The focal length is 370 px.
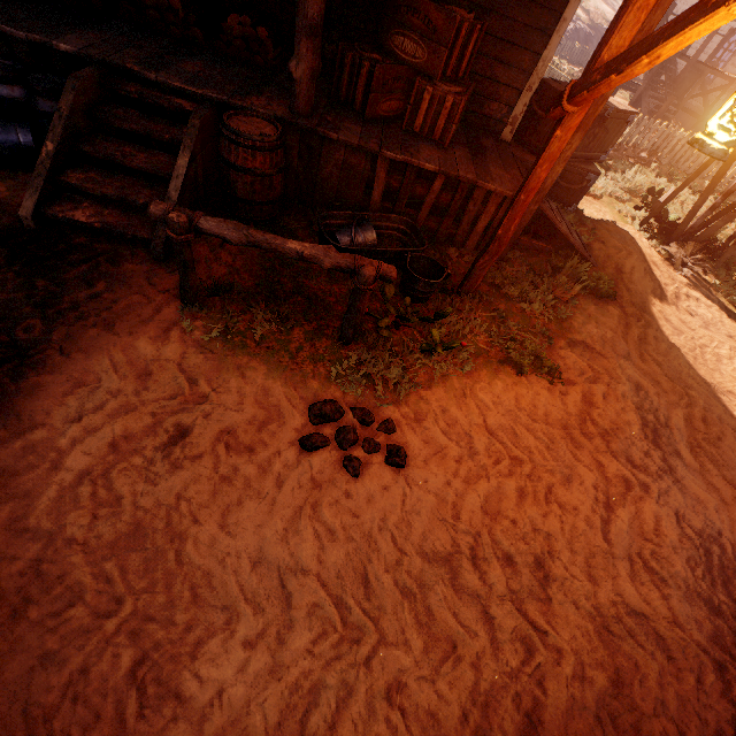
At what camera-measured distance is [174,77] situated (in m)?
4.03

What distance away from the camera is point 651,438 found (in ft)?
13.3

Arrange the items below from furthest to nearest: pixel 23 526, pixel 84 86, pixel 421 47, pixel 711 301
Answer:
1. pixel 711 301
2. pixel 421 47
3. pixel 84 86
4. pixel 23 526

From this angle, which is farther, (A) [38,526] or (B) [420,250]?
(B) [420,250]

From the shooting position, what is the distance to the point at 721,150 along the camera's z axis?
2057 millimetres

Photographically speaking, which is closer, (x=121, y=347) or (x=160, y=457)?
(x=160, y=457)

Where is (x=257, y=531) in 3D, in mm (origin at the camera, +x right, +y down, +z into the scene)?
(-744, 1098, 2467)

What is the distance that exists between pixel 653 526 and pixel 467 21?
18.3 ft

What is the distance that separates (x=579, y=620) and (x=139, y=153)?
5795 millimetres

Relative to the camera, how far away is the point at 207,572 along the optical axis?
7.41 ft

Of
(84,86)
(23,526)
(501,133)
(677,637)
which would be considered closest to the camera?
(23,526)

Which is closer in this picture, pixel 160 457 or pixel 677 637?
pixel 160 457

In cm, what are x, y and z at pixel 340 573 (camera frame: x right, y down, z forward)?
(-18, 137, 245)

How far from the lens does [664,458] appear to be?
3900 millimetres

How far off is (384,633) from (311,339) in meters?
2.42

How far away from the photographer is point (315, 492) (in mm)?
2729

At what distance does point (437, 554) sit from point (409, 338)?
2132mm

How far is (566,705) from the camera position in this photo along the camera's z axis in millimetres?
2318

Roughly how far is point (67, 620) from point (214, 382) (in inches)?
66.0

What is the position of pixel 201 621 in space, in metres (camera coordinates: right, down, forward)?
(-0.95, 1.46, 2.11)

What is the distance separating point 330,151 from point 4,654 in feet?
16.4

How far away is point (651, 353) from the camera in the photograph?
5090 millimetres

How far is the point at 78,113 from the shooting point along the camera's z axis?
368cm
